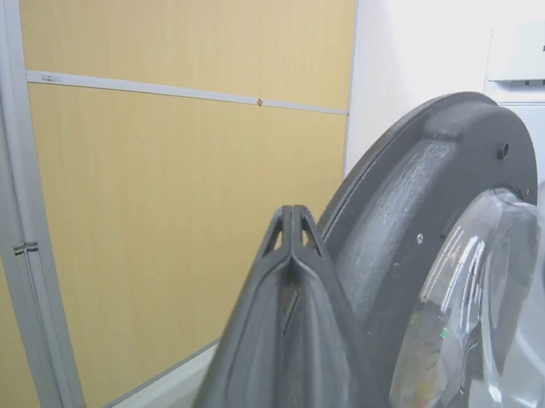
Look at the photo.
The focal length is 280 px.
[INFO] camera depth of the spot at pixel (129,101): 570 millimeters.
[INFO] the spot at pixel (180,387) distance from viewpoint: 809 millimeters.
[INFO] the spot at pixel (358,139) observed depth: 1064 millimeters.
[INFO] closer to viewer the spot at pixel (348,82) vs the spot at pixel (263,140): The spot at pixel (263,140).
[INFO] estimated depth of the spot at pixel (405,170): 184 millimeters.
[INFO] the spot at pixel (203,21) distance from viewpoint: 624 millimeters.
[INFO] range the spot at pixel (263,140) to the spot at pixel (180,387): 750 millimeters.
